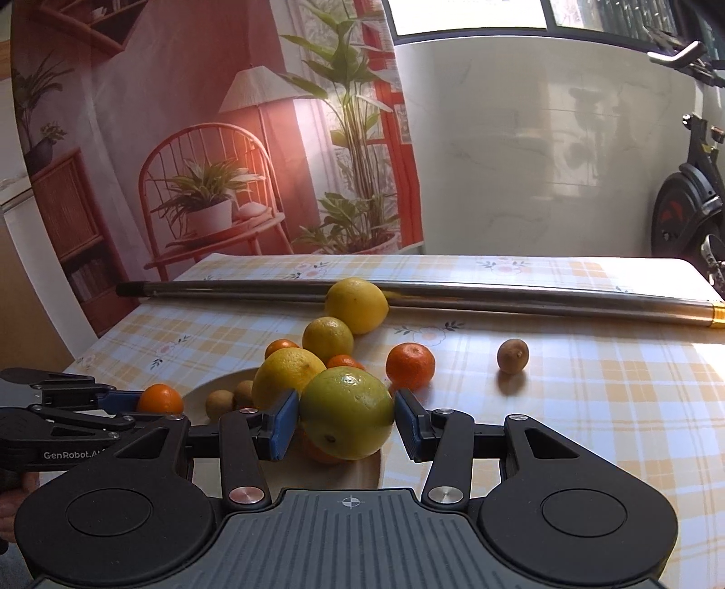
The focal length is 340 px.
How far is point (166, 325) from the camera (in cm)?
44.5
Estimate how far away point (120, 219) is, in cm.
80.4
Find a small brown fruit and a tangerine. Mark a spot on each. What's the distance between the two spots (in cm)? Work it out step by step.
Small brown fruit: pixel (512, 356), depth ≈ 23.9 cm
Tangerine: pixel (411, 363), depth ≈ 25.0 cm
Offset in the image plane ≈ 7.9 cm
Depth offset = 25.0 − 23.9 = 1.1 cm
Distance = √(offset in the image plane² + depth offset²) = √(7.9² + 1.1²) = 8.0 cm
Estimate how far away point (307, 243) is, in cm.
108.8
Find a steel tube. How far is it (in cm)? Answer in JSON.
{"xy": [421, 295], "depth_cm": 34.2}
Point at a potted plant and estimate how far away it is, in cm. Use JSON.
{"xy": [205, 193], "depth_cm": 88.2}
